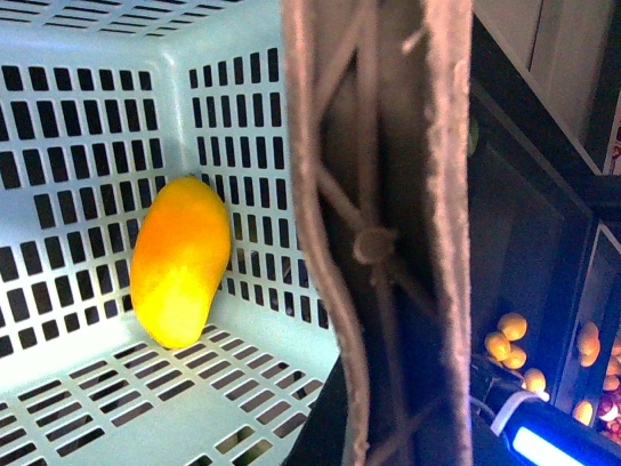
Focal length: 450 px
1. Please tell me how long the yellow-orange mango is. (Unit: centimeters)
approx. 10.8 centimeters
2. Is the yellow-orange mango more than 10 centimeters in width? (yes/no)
no
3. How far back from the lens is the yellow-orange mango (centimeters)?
approx. 28.5 centimeters
